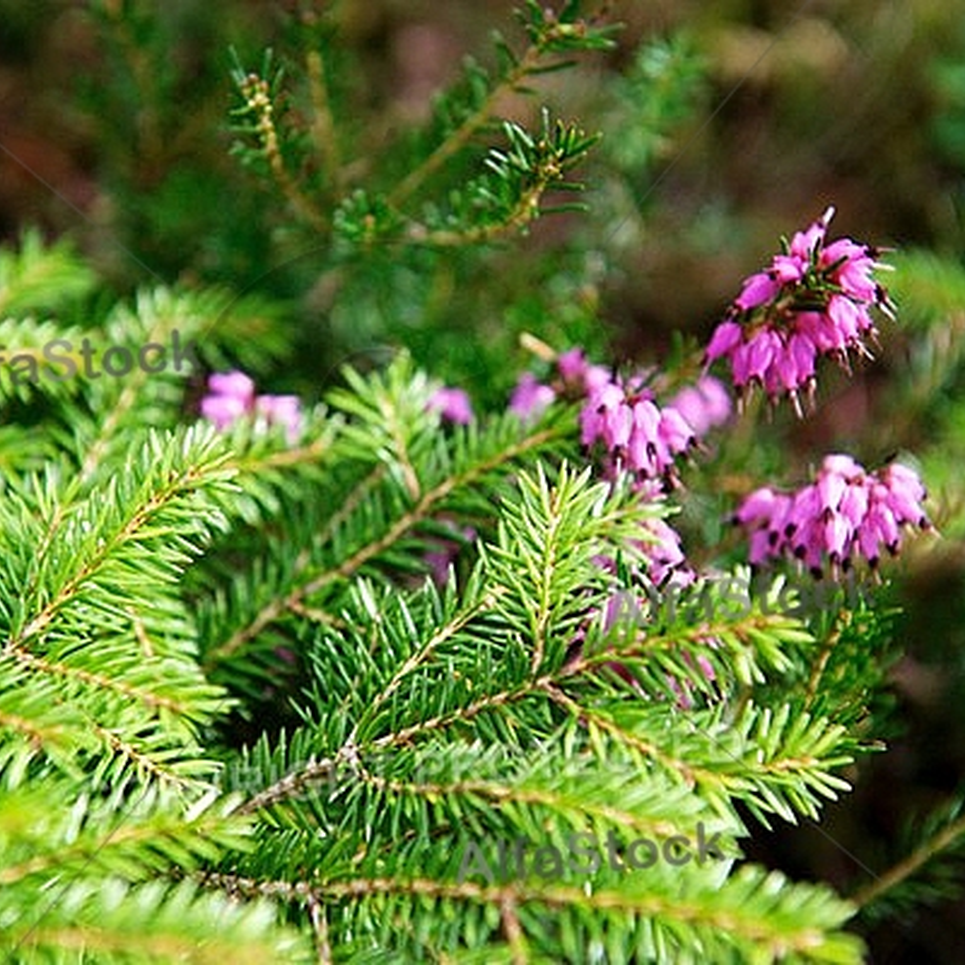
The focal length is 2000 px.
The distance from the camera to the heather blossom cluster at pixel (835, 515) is 33.4 cm.
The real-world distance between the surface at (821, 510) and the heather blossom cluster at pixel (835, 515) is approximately 0.3 cm.
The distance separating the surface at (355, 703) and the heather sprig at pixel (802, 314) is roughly 9.8 cm.
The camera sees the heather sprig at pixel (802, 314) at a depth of 33.1 cm.
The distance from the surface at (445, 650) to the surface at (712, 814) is 5.3 cm.
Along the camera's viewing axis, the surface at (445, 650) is 32.6 cm out.
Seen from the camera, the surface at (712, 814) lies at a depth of 29.9 cm.
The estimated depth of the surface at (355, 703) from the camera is 32.2 cm.
